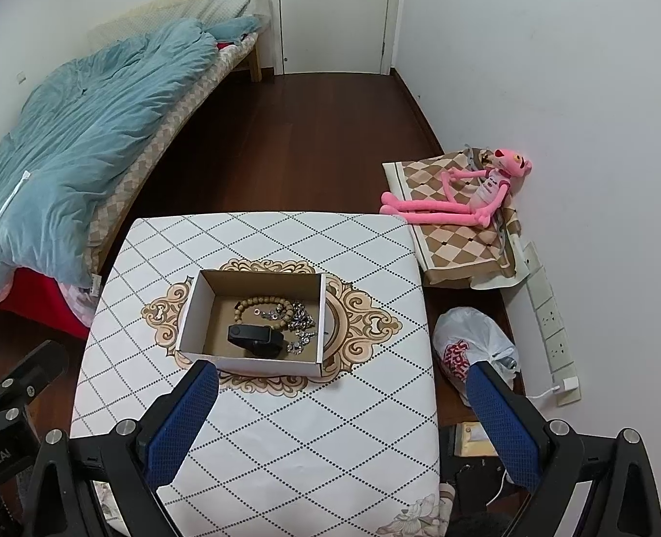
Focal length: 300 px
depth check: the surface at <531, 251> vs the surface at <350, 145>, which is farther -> The surface at <350, 145> is farther.
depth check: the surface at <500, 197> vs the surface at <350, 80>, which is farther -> The surface at <350, 80> is farther.
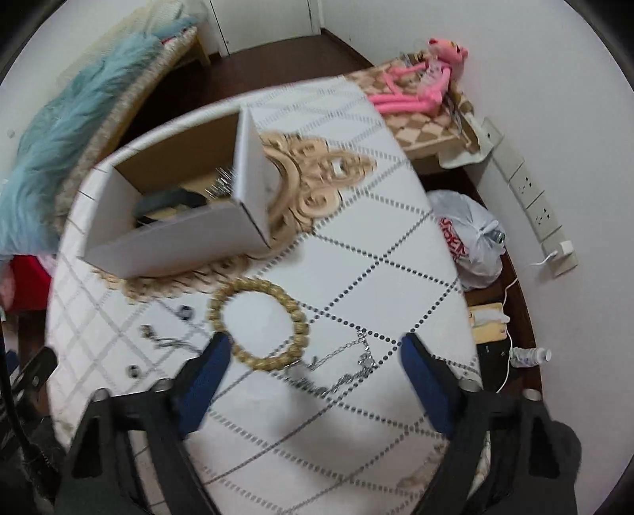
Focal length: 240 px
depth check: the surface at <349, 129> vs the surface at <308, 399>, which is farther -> The surface at <349, 129> is farther.
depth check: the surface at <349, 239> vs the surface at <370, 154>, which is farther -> The surface at <370, 154> is farther.
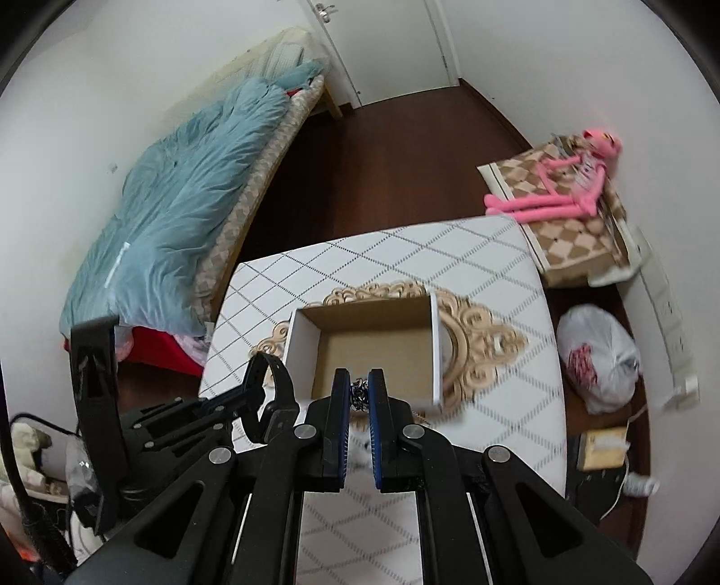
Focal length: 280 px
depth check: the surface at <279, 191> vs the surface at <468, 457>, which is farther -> The surface at <279, 191> is farther.
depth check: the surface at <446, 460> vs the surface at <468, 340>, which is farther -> The surface at <468, 340> is farther.
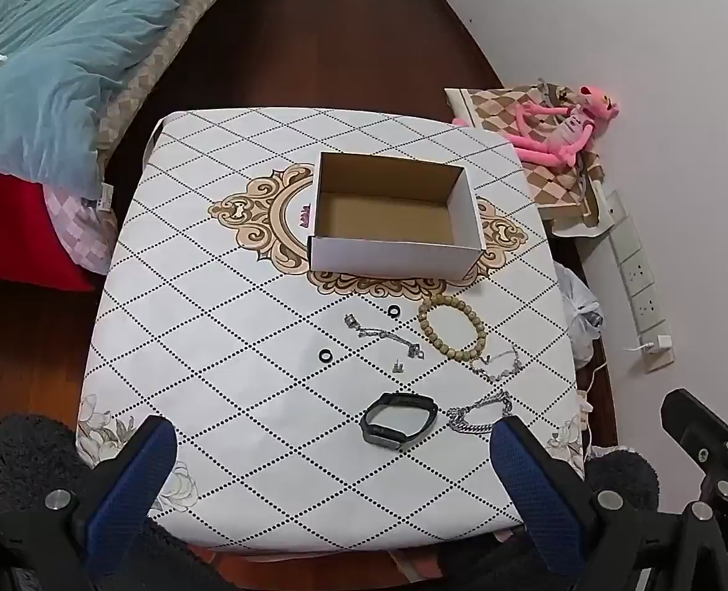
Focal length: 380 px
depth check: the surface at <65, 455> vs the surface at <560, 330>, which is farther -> The surface at <560, 330> is farther.
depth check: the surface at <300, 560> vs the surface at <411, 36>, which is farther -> The surface at <411, 36> is farther.
